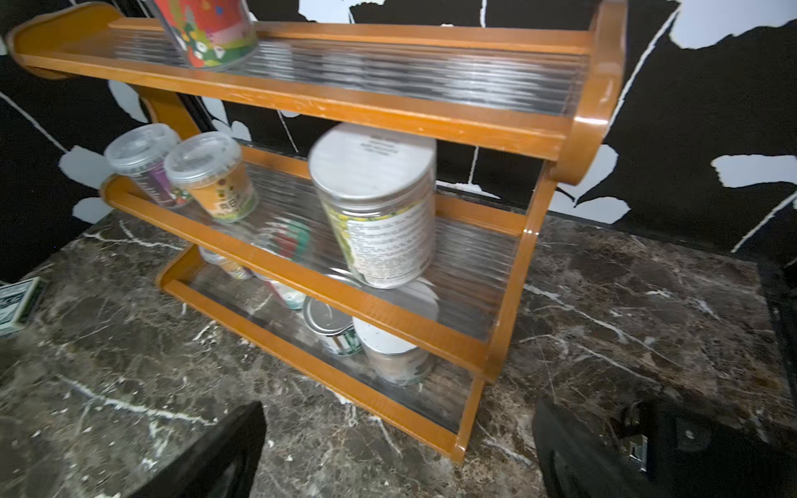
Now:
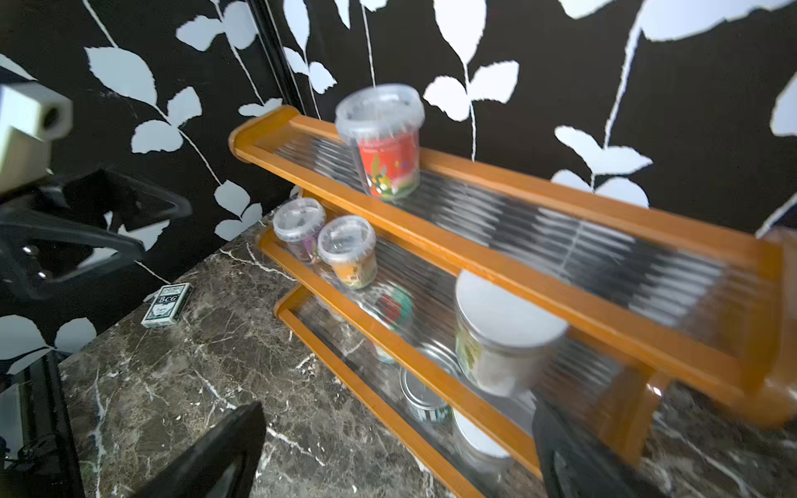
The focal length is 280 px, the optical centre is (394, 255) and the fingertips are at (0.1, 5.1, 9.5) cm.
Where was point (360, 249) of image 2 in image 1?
[218, 164]
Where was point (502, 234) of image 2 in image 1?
[363, 80]
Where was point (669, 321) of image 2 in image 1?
[506, 109]
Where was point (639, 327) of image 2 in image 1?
[474, 113]
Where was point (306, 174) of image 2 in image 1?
[116, 62]
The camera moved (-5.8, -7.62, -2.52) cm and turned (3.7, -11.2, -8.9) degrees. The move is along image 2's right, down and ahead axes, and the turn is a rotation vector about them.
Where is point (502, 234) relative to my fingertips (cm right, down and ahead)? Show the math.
Same point in image 1: (363, 80)
Lens distortion: small
Corrected for the turn = (363, 80) rotated by (-3.7, 11.2, 8.9) degrees = (443, 105)
Disparity in y = 105 - 234 = -129 px
Pixels from centre = 105 - 255 = -150 px
Depth = (focal length × move down - pixels from centre × move ahead) / disparity = (280 × (-7.62) - (-150) × (-2.52)) / (-129) = (-2133.6 - 378) / (-129) = -2511.6 / (-129) = 19.5 cm
Right of the camera = (x - centre x) × depth / focal length = (502 - 394) × 19.5 / 280 = 7.5 cm
Down from the camera = (y - centre y) × depth / focal length = (234 - 255) × 19.5 / 280 = -1.5 cm
Offset = (right, down, depth) - fingertips = (7.5, -1.5, 19.5) - (0.1, 5.1, 9.5) = (7.4, -6.6, 10.0) cm
Between the fingers? no
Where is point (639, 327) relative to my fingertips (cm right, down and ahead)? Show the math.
Same point in image 1: (474, 113)
Lens distortion: small
Corrected for the turn = (474, 113) rotated by (-3.7, 11.2, 8.9) degrees = (556, 143)
Disparity in y = 143 - 327 = -184 px
Pixels from centre = 143 - 255 = -112 px
Depth = (focal length × move down - pixels from centre × move ahead) / disparity = (280 × (-7.62) - (-112) × (-2.52)) / (-184) = (-2133.6 - 282.24) / (-184) = -2415.84 / (-184) = 13.1 cm
Right of the camera ≈ 11.5 cm
Down from the camera ≈ 3.1 cm
Offset = (right, down, depth) - fingertips = (11.5, 3.1, 13.1) - (0.1, 5.1, 9.5) = (11.4, -2.0, 3.6) cm
Between the fingers? no
